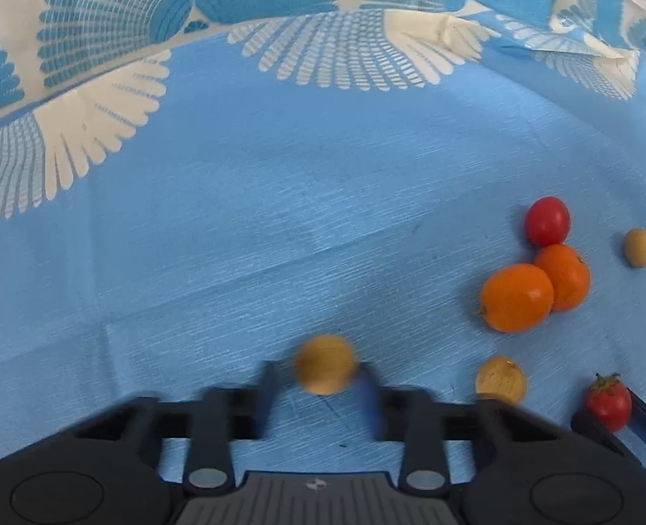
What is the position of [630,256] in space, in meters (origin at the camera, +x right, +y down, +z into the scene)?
(0.219, -0.008, 0.196)

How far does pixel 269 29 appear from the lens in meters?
0.255

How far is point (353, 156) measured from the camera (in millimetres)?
223

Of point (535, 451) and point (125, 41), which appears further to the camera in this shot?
point (125, 41)

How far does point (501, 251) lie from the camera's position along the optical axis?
197mm

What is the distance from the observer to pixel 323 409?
6.16 inches

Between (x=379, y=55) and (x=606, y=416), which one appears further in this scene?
(x=379, y=55)

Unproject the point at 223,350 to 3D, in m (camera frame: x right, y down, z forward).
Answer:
(-0.047, 0.041, 0.167)

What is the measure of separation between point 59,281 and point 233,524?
0.195 m

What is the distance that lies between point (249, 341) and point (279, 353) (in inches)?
0.62

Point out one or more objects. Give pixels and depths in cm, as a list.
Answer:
- small tan round longan (324, 365): 13.6 cm

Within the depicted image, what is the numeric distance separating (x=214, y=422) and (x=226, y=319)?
9.8 cm

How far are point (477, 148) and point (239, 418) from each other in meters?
0.225

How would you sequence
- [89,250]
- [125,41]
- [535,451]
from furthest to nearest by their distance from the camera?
[125,41] > [89,250] > [535,451]

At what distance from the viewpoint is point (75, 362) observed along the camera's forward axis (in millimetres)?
158

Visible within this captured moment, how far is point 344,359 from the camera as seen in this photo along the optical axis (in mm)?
139

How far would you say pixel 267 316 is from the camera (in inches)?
6.93

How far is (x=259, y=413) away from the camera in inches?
3.83
